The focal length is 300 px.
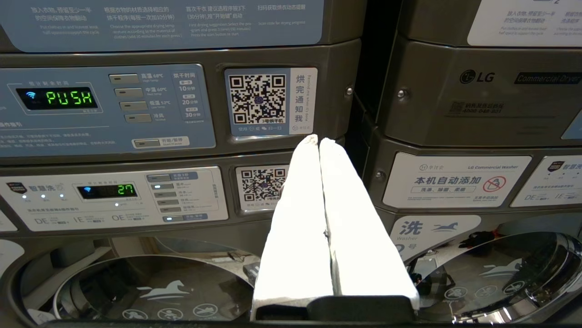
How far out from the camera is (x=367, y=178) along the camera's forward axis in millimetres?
485

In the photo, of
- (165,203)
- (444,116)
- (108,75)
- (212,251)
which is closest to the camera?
(108,75)

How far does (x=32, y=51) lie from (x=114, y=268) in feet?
1.340

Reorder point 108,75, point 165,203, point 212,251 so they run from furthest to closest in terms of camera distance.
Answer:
point 212,251
point 165,203
point 108,75

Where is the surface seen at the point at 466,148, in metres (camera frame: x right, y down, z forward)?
(0.236, -0.026, 0.401)

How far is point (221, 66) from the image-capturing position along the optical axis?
0.304 meters

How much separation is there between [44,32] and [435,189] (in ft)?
1.647

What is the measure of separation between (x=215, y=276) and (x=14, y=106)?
16.26 inches

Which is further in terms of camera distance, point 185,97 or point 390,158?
point 390,158

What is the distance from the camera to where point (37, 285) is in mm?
549

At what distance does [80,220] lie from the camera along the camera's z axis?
0.432 m

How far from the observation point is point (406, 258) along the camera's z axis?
0.571 meters

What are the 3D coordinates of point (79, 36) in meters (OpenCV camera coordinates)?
(-0.194, -0.120, 0.272)

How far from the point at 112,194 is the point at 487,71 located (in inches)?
19.07

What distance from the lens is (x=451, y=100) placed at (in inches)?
13.94

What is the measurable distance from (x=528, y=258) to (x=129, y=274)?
2.690ft

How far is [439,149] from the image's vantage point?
40.1 centimetres

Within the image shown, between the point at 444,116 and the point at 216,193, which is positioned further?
the point at 216,193

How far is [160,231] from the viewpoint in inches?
17.87

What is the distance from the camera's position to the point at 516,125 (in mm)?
380

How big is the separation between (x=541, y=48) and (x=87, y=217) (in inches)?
23.73

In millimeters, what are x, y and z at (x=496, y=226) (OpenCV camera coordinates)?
(355, 102, 516)

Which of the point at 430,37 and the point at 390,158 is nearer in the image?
the point at 430,37
